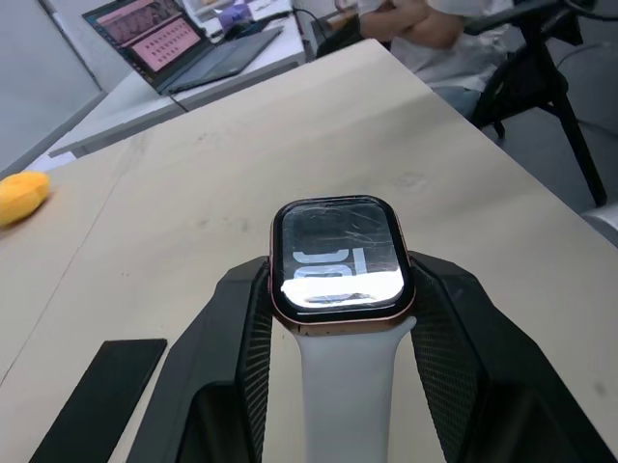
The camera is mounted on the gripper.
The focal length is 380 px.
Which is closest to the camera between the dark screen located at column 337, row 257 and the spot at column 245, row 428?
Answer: The spot at column 245, row 428.
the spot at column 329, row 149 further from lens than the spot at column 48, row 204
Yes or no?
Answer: No.
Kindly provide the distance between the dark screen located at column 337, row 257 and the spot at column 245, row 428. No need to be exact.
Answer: 0.04 m.
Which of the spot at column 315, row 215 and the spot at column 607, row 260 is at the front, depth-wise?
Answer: The spot at column 315, row 215.
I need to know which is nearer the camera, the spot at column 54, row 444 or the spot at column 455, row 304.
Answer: The spot at column 455, row 304.
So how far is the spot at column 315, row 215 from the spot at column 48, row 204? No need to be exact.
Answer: 0.61 m.
